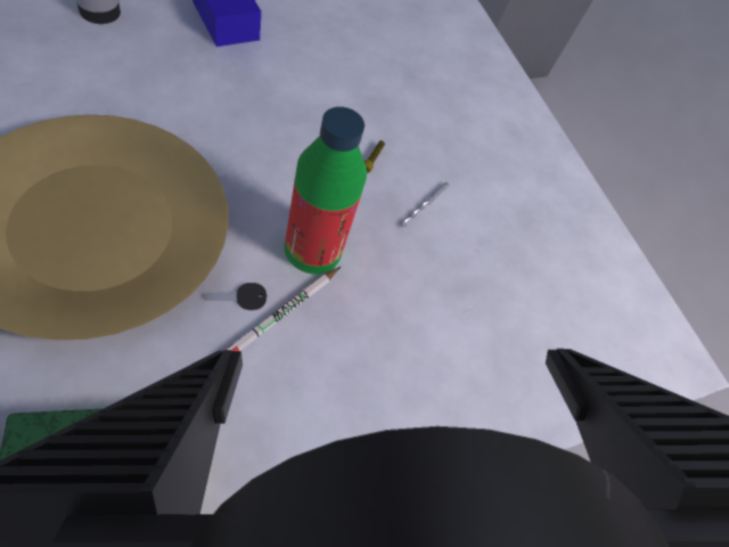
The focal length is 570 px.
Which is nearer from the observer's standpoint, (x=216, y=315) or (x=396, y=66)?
(x=216, y=315)

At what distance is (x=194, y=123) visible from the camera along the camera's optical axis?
57.6 cm

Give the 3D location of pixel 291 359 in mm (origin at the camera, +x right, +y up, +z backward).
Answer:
(-61, -72, -471)

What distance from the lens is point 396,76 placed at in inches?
26.60

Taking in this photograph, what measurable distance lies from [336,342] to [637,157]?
1613 millimetres

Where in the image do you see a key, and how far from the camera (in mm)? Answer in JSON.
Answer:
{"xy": [243, 296], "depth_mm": 488}

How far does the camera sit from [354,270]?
528mm

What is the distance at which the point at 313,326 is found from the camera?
491mm

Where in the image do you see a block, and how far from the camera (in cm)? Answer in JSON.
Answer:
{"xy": [230, 21], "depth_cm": 61.8}

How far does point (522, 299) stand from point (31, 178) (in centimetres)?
46.4

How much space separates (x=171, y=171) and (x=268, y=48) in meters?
0.219

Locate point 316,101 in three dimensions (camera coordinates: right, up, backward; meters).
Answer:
(-0.054, 0.190, -0.627)

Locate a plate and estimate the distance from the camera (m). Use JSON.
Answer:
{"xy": [103, 226], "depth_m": 0.493}

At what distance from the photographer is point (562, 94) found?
1856mm

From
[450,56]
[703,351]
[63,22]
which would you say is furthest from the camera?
[450,56]

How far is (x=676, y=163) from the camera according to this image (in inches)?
70.77

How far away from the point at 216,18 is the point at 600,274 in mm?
489

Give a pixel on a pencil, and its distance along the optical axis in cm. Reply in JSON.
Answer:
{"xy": [281, 311], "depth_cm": 48.2}

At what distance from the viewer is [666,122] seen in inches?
74.60

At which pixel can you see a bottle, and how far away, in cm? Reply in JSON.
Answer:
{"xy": [326, 193], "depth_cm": 41.8}

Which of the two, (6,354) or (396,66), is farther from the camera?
(396,66)

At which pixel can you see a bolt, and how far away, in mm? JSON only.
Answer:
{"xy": [374, 156], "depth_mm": 591}

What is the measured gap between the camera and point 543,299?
1.824ft
